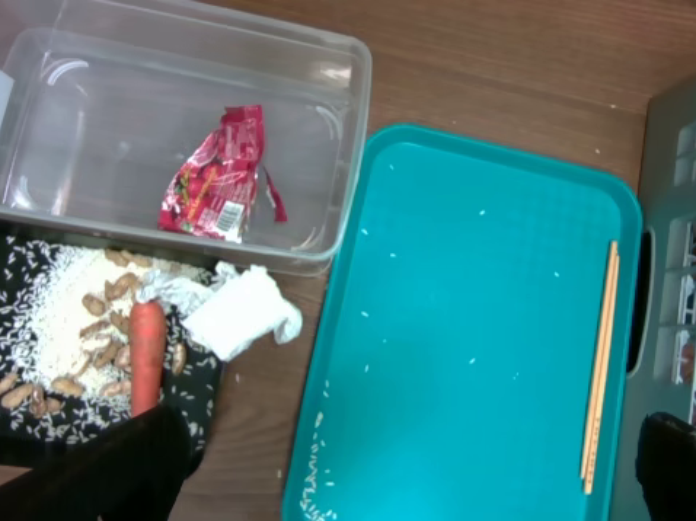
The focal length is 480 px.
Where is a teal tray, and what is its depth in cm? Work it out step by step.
Location: (440, 428)
Edge pixels: (322, 320), (625, 364)
Apparent span = √((625 − 322)² + (364 − 320)²) = 306 px
True span ≈ 30.3 cm
Depth = focal length × true span / apparent span = 480 × 30.3 / 306 = 47.5 cm
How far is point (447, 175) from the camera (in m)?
0.482
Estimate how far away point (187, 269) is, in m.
0.413
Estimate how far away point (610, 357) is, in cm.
48.0
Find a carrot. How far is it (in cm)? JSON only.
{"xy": [146, 317], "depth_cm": 39.5}
